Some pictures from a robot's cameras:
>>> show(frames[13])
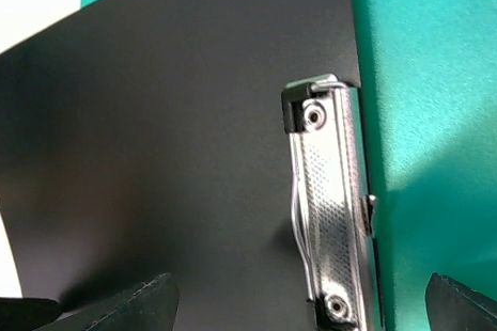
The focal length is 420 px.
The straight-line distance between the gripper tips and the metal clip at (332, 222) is 0.026 m.
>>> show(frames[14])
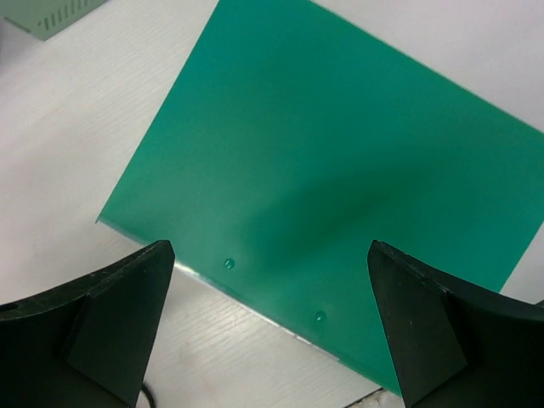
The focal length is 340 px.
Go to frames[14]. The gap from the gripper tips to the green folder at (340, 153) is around 0.153 m.
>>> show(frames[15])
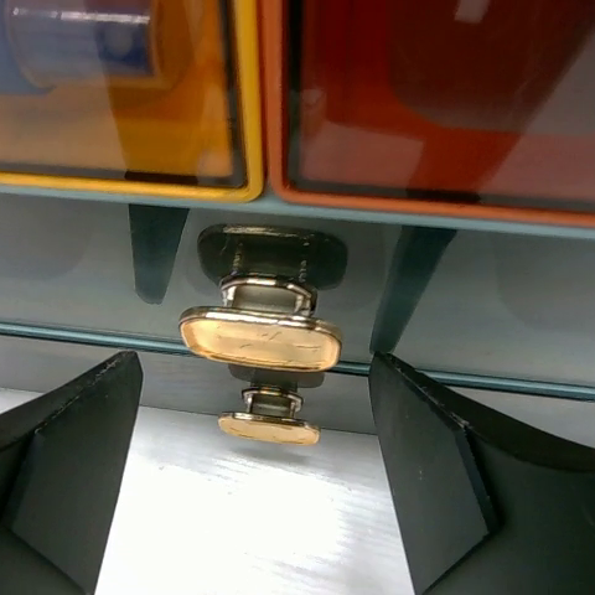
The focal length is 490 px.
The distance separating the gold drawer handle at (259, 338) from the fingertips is 0.035 m.
